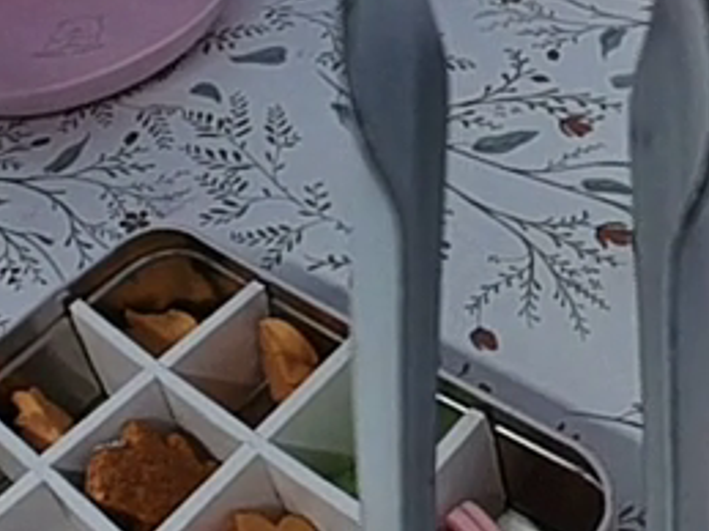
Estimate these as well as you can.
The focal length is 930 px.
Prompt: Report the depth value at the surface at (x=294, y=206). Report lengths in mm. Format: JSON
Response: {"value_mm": 396}

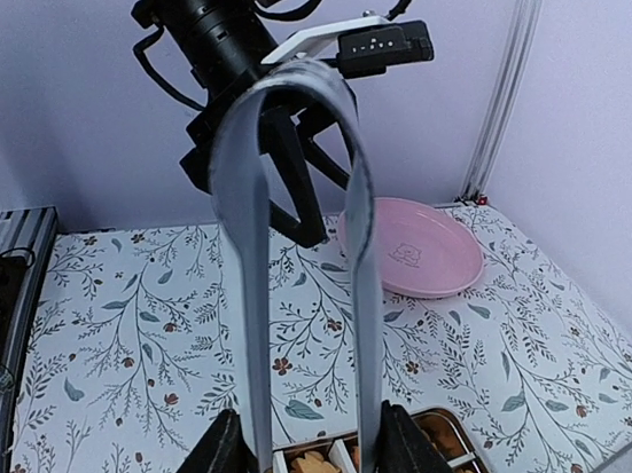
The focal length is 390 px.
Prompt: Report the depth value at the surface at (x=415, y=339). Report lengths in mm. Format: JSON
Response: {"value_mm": 392}

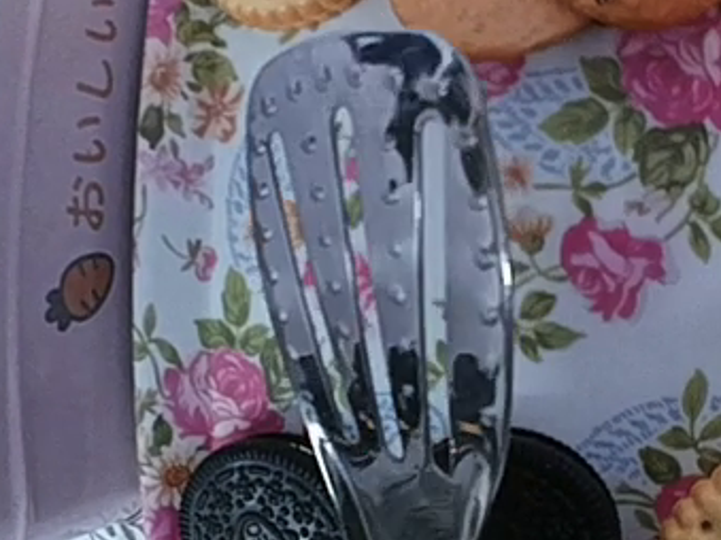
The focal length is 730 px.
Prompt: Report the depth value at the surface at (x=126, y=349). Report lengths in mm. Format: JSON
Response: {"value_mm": 159}

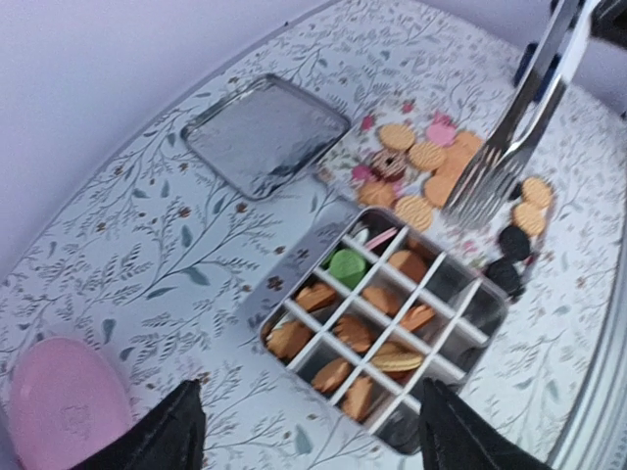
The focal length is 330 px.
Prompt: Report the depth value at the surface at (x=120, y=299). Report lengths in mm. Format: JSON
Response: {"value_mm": 350}

